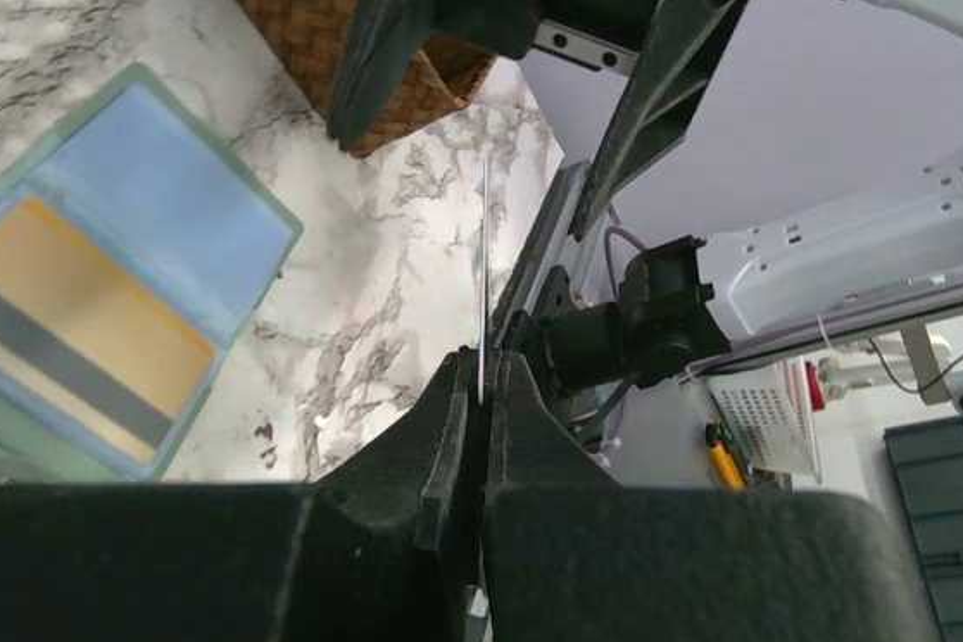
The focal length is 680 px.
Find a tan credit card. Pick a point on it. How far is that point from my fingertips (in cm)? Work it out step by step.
Where the fingertips would meet: at (487, 368), depth ≈ 14.9 cm
Tan credit card: at (54, 309), depth ≈ 23.2 cm
Ahead = object depth - fingertip depth = 23.2 - 14.9 = 8.3 cm
Right of the fingertips ≈ -15.4 cm
Down from the fingertips ≈ -1.0 cm
Straight-line distance = √(ahead² + right² + down²) = √(8.3² + (-15.4)² + (-1.0)²) = 17.5 cm
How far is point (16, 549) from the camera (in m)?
0.03
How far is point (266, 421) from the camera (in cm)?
29.8
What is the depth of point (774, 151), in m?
0.73
